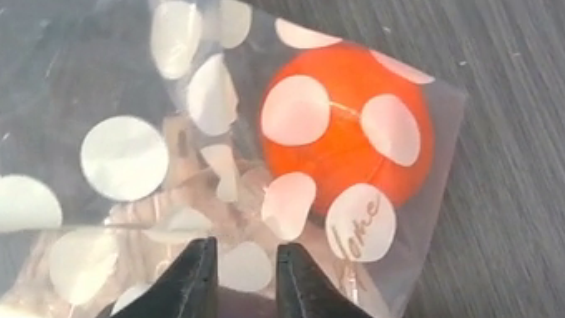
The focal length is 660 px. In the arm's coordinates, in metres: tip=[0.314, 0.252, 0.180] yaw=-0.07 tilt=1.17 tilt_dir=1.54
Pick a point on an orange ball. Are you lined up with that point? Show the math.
Orange ball: pixel (346, 120)
Going straight down, the gripper lands at: (265, 298)
Offset right in the image ≈ 0.030 m
Offset up in the image ≈ 0.066 m
Image right, in the arm's axes = (cos(yaw), sin(yaw)) = (cos(-0.07), sin(-0.07)) = (0.998, -0.070)
Image up, in the arm's axes = (-sin(yaw), cos(yaw)) = (0.070, 0.998)
Move = offset right × image right + offset up × image up = 0.030 × (0.998, -0.070) + 0.066 × (0.070, 0.998) = (0.035, 0.064) m
Target = tip + move = (0.314, 0.252) + (0.035, 0.064) = (0.349, 0.316) m
Length of the move = √(0.035² + 0.064²) = 0.073 m
Lined up (within 0.02 m)? 0.073 ≥ 0.02, so no
